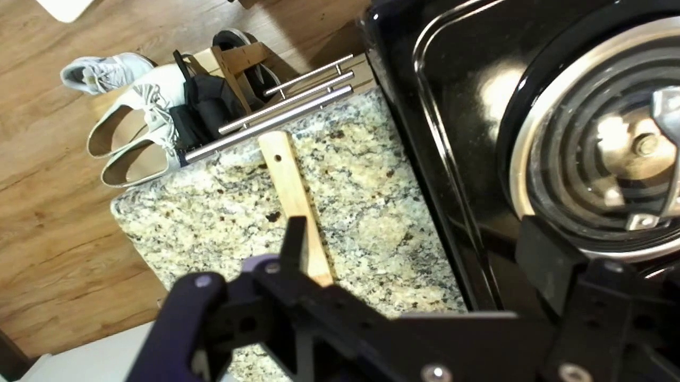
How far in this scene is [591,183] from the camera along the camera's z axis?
0.898 ft

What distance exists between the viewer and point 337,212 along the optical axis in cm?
35.8

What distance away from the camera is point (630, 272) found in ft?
0.377

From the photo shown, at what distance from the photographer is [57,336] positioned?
1568 millimetres

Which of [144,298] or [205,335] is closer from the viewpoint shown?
[205,335]

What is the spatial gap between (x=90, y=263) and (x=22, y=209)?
0.921 ft

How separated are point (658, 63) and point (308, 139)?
0.800 feet

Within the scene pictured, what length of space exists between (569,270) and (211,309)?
11.1cm

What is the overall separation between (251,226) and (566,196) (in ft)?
0.864

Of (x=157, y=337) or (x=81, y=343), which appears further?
(x=81, y=343)

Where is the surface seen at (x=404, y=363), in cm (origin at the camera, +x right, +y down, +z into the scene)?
(1.1, 3.1, 7.2)

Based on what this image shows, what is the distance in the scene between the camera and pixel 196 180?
0.352 meters

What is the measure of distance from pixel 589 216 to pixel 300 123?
0.234 metres

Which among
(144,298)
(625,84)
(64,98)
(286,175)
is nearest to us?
(625,84)

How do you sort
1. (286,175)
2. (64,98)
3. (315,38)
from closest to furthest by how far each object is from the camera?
(286,175)
(315,38)
(64,98)

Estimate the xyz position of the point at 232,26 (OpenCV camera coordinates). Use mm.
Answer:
(-308, -464, 1089)

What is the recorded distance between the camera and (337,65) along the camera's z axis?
78.5 cm

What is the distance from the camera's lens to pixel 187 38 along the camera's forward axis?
110.5cm

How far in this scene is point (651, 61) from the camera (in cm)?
23.8

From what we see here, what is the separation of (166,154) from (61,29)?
2.370 feet

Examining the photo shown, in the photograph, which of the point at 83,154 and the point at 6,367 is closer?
the point at 83,154

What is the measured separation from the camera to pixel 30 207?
133.7cm

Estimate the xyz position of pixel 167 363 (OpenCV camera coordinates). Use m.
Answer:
(-0.036, 0.035, 0.079)
